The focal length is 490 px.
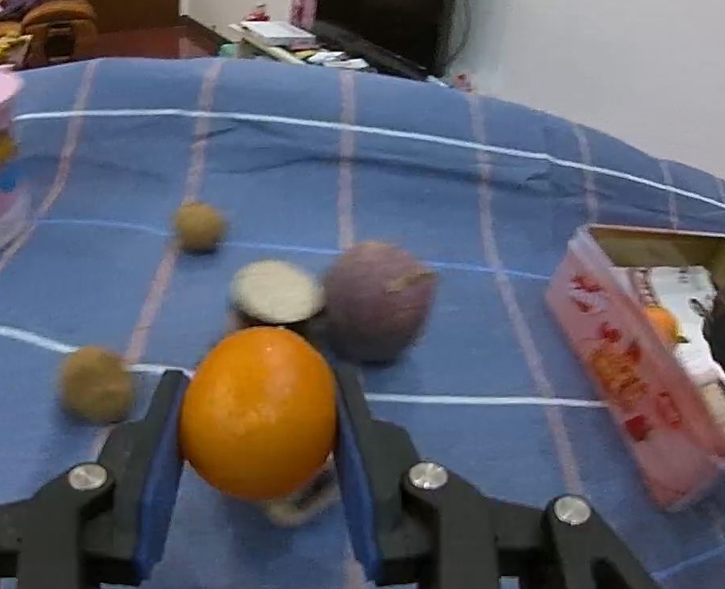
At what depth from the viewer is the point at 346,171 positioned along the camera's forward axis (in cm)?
28.9

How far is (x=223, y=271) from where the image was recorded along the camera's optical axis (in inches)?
9.02

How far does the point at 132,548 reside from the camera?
6.2cm

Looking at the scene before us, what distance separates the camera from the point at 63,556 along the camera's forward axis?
5.2 cm

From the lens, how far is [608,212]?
12.64 inches

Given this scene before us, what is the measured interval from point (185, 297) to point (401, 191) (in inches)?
5.81

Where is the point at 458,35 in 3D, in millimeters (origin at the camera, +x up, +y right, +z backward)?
(869, 369, -1497)

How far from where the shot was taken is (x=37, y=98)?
0.267 m

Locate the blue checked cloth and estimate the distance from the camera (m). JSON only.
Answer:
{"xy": [432, 211], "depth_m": 0.293}

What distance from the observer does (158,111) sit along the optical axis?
0.899ft

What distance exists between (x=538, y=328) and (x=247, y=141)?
7.84 inches

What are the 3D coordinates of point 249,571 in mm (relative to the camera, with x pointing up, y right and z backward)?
(-85, -30, -130)

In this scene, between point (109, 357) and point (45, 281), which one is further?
point (45, 281)

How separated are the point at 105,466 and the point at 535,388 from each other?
0.620 ft

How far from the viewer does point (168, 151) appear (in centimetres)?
27.2

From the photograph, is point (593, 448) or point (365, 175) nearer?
point (593, 448)

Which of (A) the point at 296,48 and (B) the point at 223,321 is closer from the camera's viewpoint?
(B) the point at 223,321

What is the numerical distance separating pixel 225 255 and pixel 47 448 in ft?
0.434
